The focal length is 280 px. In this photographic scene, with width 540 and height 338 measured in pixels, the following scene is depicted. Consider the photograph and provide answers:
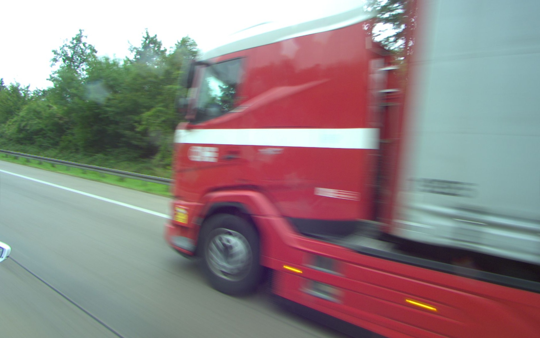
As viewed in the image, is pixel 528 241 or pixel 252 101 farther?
pixel 252 101

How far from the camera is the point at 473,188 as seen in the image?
2.24m

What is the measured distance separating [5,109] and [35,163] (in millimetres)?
27262

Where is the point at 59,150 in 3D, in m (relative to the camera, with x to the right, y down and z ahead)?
(-20.24, -2.38, 26.54)

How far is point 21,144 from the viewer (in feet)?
102

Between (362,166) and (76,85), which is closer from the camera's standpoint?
(362,166)

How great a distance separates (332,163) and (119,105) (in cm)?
2189

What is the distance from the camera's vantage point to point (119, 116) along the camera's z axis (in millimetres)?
22287

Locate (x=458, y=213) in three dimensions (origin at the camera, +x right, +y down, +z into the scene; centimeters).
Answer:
(154, 29, 227)

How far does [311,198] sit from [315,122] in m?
0.78

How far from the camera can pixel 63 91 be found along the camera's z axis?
23.8 m

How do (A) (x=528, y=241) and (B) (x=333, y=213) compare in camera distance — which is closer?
(A) (x=528, y=241)

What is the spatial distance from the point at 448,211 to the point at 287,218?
1470 millimetres

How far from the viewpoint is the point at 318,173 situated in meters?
2.89

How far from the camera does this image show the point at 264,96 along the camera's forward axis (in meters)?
3.26

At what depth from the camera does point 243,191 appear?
11.1ft

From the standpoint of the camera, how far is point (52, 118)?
27471 mm

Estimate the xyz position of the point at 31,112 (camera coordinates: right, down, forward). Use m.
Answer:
(-26.20, -6.74, 30.38)

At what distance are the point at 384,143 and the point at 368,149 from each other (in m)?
0.15

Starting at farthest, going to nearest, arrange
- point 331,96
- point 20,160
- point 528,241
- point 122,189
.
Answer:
point 20,160, point 122,189, point 331,96, point 528,241

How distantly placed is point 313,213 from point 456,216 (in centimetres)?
126

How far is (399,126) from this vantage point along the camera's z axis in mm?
2535

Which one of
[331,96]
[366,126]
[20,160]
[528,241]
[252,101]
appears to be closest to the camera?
[528,241]
